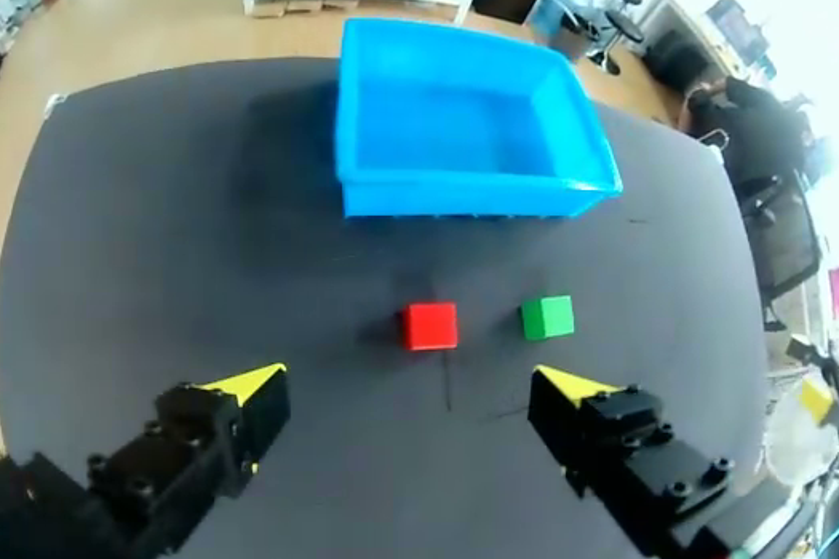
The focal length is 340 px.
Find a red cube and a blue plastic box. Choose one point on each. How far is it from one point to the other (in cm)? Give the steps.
Red cube: pixel (430, 321), depth ≈ 21.6 cm
Blue plastic box: pixel (462, 122), depth ≈ 30.8 cm
Difference in the image plane ≈ 17.5 cm
Depth difference = 30.8 - 21.6 = 9.2 cm
Straight-line distance = √(difference in the image plane² + depth difference²) = √(17.5² + 9.2²) = 19.8 cm
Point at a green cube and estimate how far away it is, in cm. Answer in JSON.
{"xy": [547, 317], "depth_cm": 23.1}
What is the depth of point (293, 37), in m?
1.245
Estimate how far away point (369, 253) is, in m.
0.252
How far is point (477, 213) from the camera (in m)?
0.269
